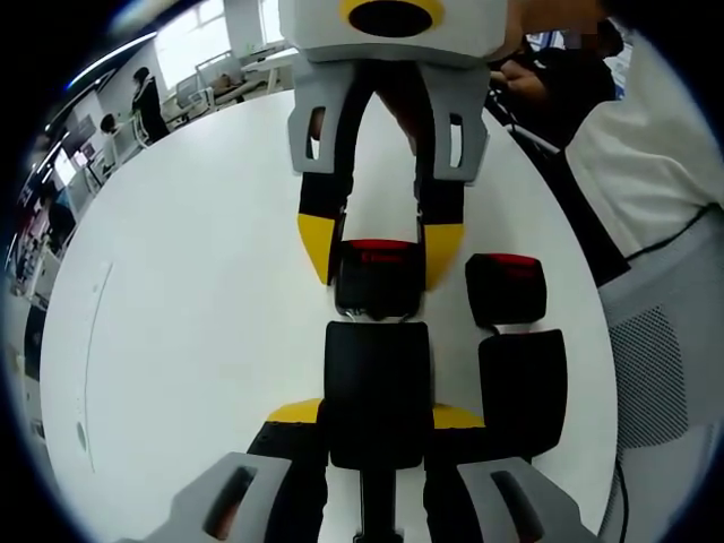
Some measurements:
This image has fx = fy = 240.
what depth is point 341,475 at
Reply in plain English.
I'd say 10.4 cm.
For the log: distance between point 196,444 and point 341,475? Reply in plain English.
That's roughly 9.7 cm.
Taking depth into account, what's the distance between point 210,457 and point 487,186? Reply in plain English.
~31.9 cm
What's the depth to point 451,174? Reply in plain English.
10.2 cm.
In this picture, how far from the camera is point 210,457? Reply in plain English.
Somewhere near 9.6 cm.
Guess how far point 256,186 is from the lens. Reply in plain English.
Its depth is about 19.8 cm.
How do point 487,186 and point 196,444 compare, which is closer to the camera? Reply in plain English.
The closer one is point 196,444.
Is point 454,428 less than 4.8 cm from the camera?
no
